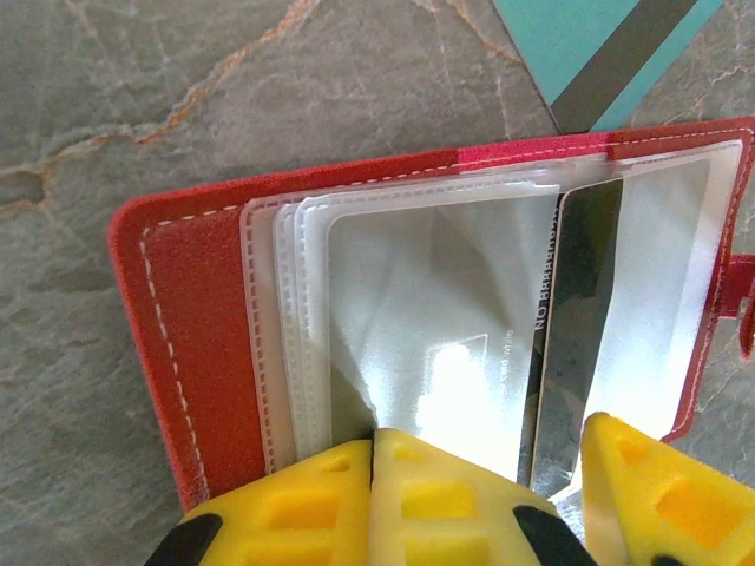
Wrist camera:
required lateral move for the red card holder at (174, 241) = Left.
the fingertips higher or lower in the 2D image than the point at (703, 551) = Higher.
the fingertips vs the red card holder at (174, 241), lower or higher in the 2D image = Lower.
